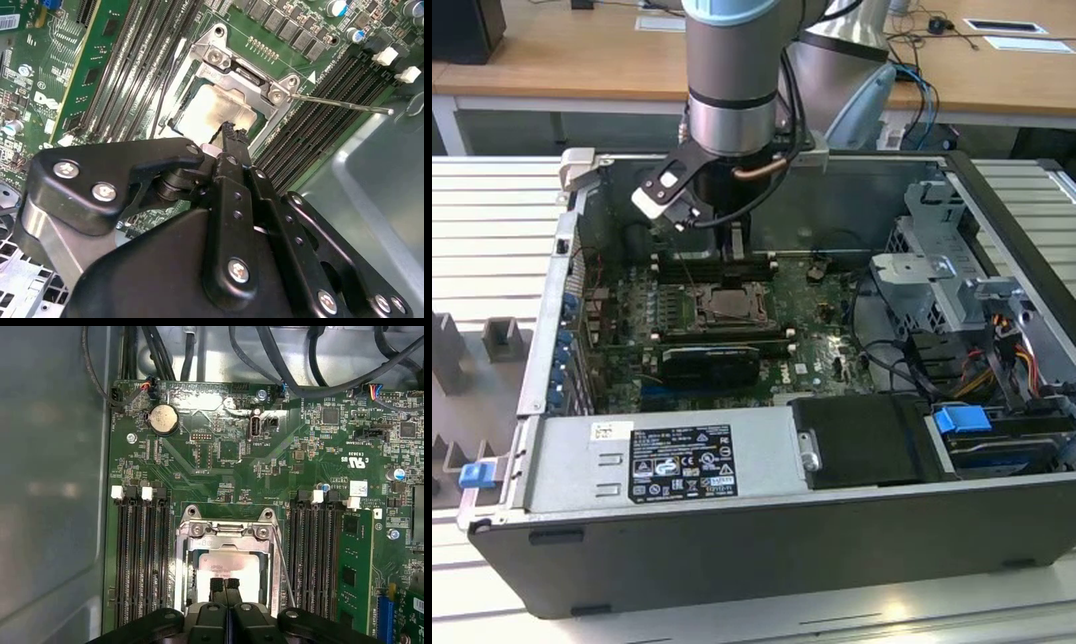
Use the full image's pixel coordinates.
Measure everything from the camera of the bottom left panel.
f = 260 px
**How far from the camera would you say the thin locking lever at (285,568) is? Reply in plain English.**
In camera coordinates, the thin locking lever at (285,568) has a depth of 189 millimeters.

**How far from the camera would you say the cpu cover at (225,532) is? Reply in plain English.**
In camera coordinates, the cpu cover at (225,532) has a depth of 186 millimeters.

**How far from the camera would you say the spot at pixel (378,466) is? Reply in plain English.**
In camera coordinates, the spot at pixel (378,466) has a depth of 192 millimeters.

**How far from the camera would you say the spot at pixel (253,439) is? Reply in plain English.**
In camera coordinates, the spot at pixel (253,439) has a depth of 192 millimeters.

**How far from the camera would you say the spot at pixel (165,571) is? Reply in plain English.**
In camera coordinates, the spot at pixel (165,571) has a depth of 190 millimeters.

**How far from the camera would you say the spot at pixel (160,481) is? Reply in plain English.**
In camera coordinates, the spot at pixel (160,481) has a depth of 193 millimeters.

